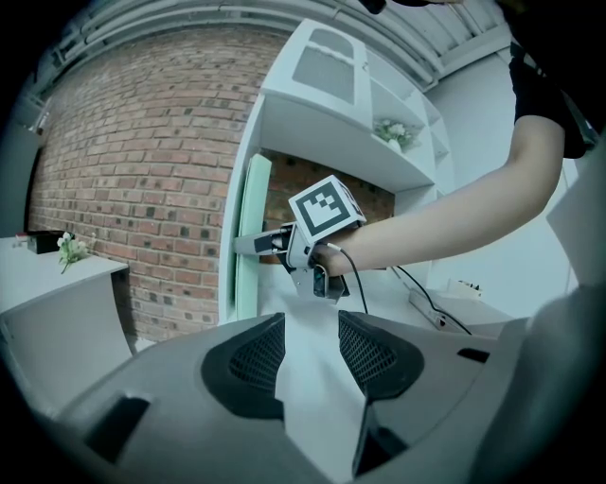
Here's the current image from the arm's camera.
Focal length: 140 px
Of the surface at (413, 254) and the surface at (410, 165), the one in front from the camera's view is the surface at (413, 254).
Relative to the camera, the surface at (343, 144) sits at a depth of 0.393 metres.
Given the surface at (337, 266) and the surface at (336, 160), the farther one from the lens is the surface at (336, 160).
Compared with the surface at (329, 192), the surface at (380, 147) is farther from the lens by 0.207 metres.
